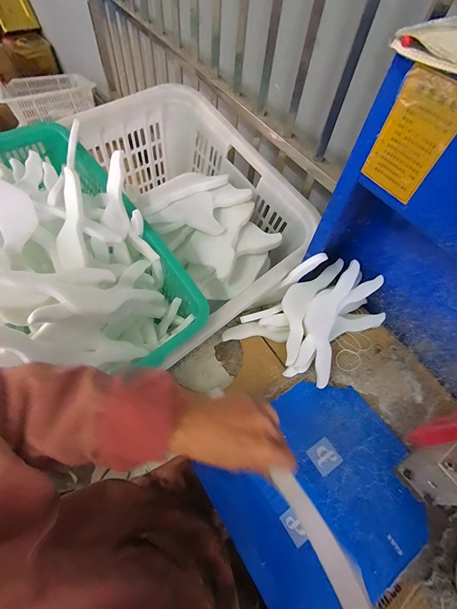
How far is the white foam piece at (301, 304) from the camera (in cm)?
60.7
